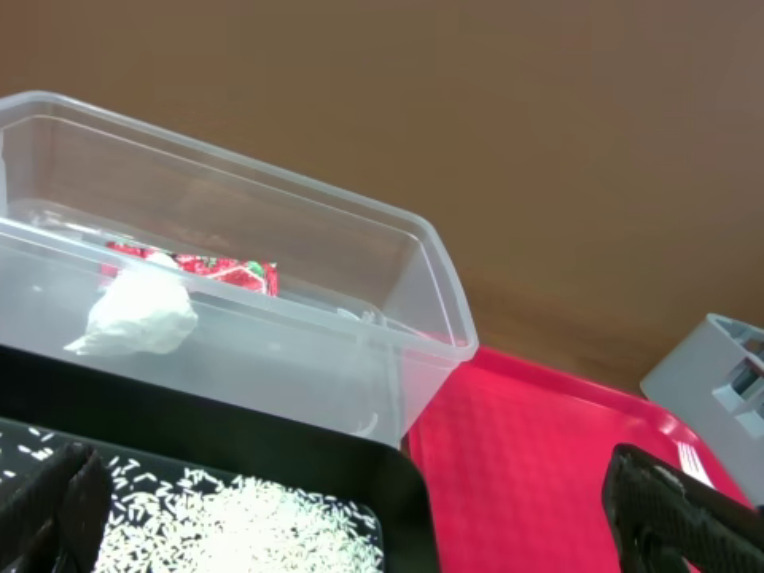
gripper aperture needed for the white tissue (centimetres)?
approximately 5.3 centimetres
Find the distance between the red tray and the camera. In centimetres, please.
approximately 41.1 centimetres
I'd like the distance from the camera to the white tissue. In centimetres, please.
approximately 25.6 centimetres
